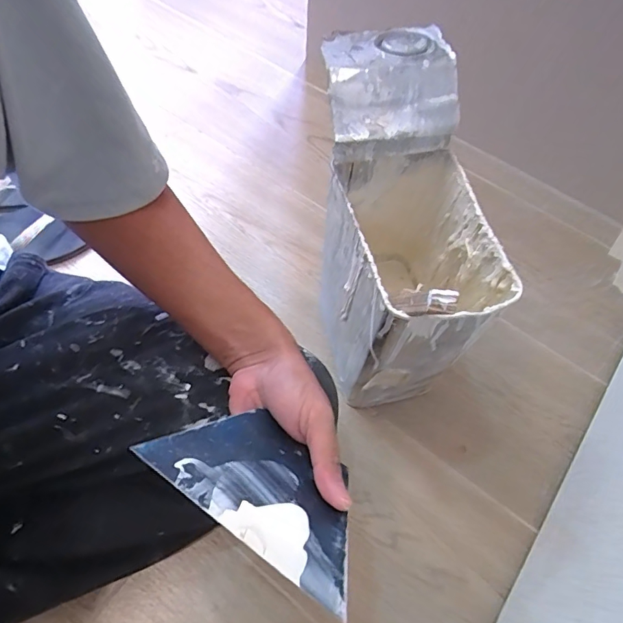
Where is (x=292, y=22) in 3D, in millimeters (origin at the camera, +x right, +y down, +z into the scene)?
(-32, -490, 765)

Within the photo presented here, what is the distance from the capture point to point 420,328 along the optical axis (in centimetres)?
32.7

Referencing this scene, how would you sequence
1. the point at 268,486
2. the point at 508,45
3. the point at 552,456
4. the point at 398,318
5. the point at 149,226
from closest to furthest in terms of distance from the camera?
the point at 268,486
the point at 398,318
the point at 149,226
the point at 508,45
the point at 552,456

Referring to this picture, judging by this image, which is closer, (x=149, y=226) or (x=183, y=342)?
(x=149, y=226)

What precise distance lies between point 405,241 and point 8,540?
467 mm

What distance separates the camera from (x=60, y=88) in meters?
0.272

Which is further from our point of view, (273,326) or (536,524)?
(536,524)

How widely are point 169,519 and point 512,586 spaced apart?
329mm

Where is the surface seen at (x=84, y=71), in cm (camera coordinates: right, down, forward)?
(-13.3, -14.1, 26.4)

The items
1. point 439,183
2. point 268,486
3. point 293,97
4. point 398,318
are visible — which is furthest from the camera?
point 293,97

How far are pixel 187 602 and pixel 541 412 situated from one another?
0.426 meters

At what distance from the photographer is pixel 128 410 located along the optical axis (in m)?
0.367

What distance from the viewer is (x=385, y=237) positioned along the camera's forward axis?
502mm

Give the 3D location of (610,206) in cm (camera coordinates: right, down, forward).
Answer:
(42.6, -14.9, 64.2)

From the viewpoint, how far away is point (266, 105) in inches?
28.11

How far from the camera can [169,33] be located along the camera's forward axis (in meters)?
0.741

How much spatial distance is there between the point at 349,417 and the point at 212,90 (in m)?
0.551

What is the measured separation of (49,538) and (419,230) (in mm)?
446

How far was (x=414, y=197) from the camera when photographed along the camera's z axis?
0.418 metres

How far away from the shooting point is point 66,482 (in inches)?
14.16

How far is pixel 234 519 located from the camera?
253 mm

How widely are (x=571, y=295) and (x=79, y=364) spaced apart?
0.565 metres

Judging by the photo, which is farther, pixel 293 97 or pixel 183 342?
pixel 293 97
